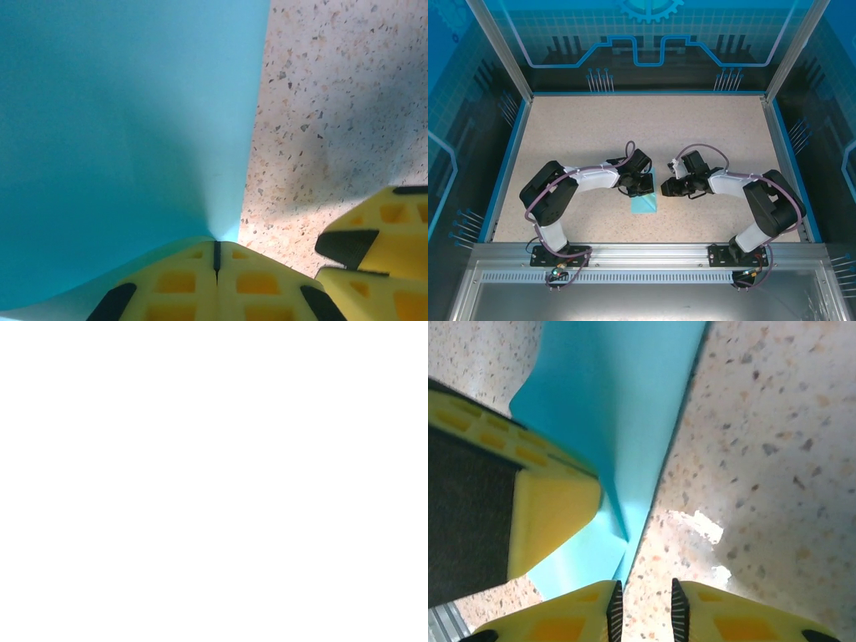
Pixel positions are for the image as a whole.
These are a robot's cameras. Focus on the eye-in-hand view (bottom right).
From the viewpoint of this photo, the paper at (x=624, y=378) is 0.12 m away.
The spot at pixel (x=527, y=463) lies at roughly 0.09 m from the camera.
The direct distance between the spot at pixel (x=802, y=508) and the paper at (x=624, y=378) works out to 0.08 m.
